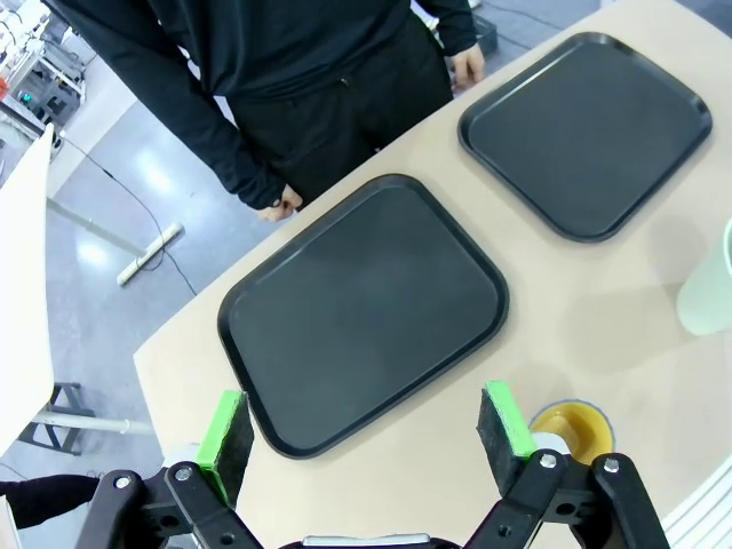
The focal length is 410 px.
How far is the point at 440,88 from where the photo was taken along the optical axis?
26.60 inches

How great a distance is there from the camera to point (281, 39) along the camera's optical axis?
480mm

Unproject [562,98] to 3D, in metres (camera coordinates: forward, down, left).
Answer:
(0.508, -0.263, -0.282)

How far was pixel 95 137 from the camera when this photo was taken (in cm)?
268.4

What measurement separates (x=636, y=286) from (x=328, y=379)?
1.251ft

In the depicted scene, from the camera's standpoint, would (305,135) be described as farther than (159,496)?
Yes

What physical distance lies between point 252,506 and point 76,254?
262.5cm

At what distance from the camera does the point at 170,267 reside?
6.251ft

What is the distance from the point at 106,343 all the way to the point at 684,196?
7.879 ft

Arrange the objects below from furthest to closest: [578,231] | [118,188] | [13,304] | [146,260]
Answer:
[118,188] > [146,260] > [13,304] > [578,231]

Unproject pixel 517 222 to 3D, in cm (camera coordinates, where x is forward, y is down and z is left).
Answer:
(47.8, -7.3, -18.5)

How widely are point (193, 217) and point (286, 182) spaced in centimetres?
144.0

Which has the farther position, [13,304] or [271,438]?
[13,304]

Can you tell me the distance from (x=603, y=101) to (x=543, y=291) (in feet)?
1.003

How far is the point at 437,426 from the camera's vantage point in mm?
434

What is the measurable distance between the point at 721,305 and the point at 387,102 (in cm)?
56.1

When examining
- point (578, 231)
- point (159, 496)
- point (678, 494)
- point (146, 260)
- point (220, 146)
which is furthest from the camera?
point (146, 260)

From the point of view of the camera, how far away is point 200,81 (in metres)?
0.528

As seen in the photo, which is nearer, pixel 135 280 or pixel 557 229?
pixel 557 229

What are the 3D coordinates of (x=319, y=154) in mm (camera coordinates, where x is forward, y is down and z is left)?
(666, -212, 76)

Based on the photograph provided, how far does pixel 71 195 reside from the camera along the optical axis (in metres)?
2.601

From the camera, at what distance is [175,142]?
88.13 inches

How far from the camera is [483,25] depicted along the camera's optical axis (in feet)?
5.291
